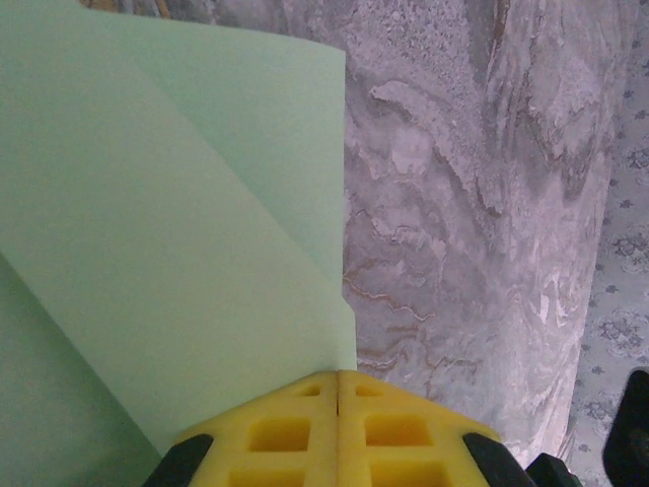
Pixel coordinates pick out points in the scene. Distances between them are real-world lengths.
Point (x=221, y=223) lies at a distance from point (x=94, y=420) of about 3.7 centimeters.
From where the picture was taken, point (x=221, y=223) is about 7.0 centimeters away.
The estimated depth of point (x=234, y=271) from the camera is 7.2 centimeters.
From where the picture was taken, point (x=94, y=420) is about 6.3 centimeters away.
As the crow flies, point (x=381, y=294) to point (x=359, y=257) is 1.9 centimeters.
